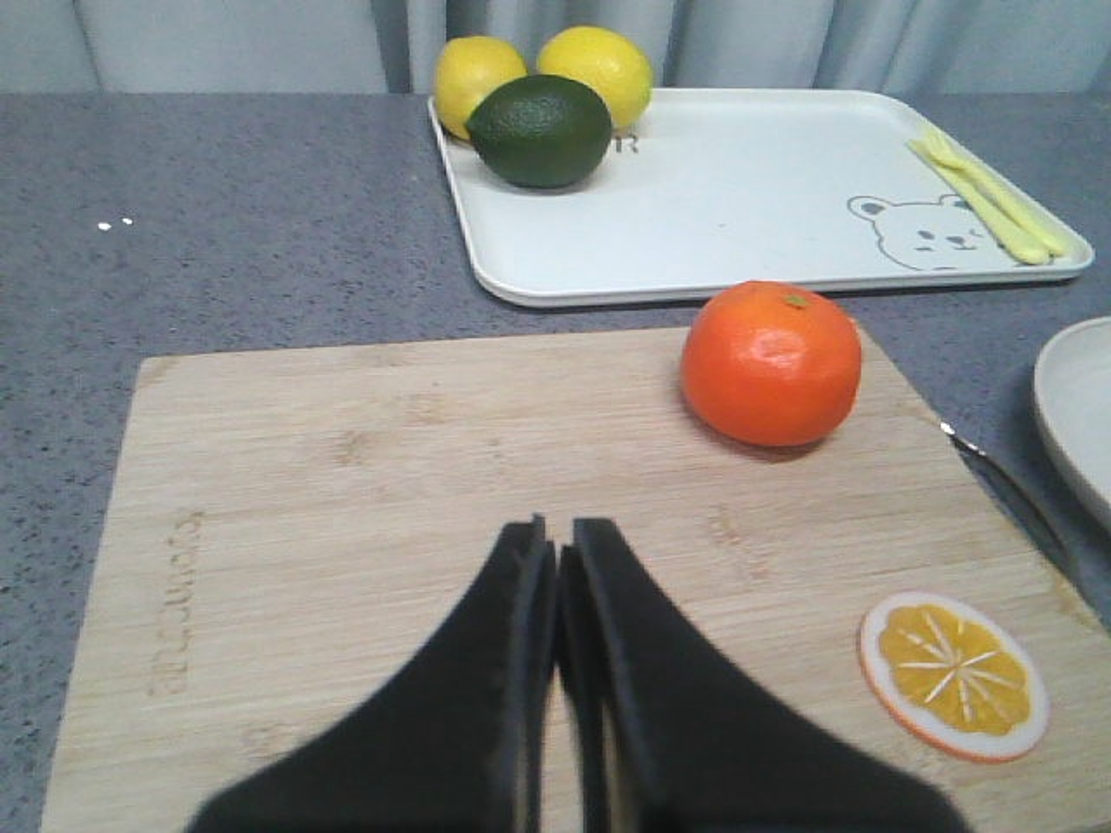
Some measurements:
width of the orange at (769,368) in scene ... 67 mm
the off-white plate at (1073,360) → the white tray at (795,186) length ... 209 mm
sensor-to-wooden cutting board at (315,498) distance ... 299 mm
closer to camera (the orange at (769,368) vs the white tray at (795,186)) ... the orange
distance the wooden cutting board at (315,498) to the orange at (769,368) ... 171 mm
